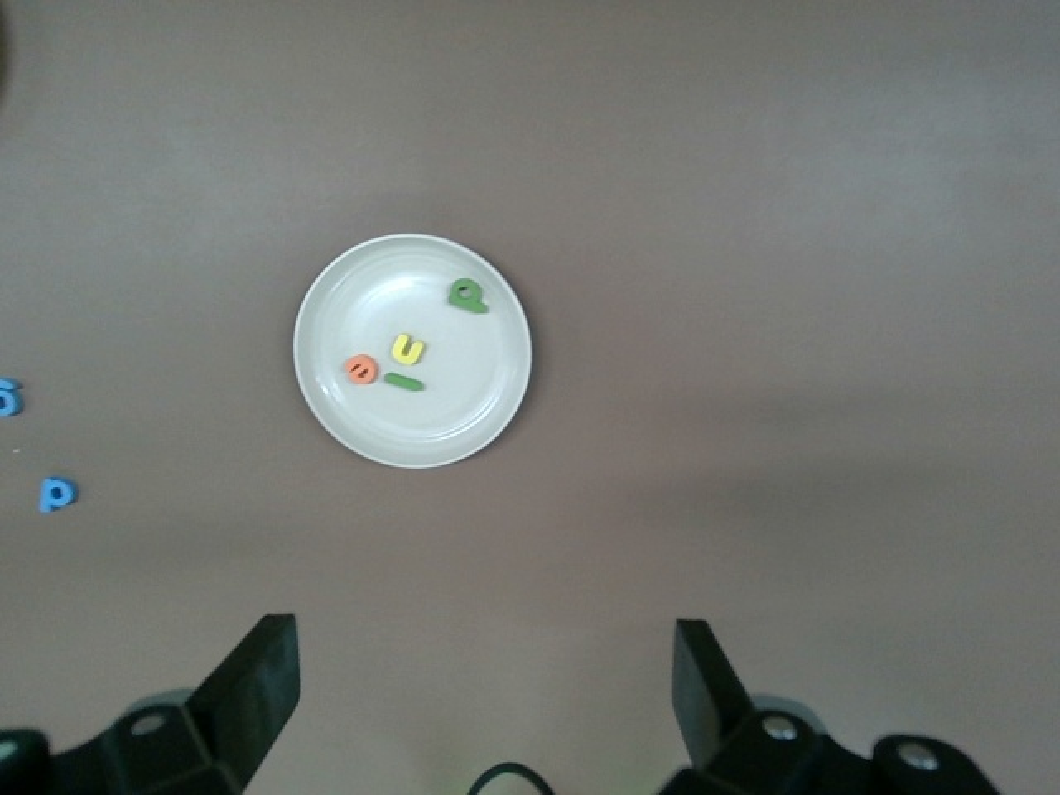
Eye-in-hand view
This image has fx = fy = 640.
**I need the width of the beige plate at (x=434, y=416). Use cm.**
20.1

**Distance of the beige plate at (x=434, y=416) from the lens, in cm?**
57.3

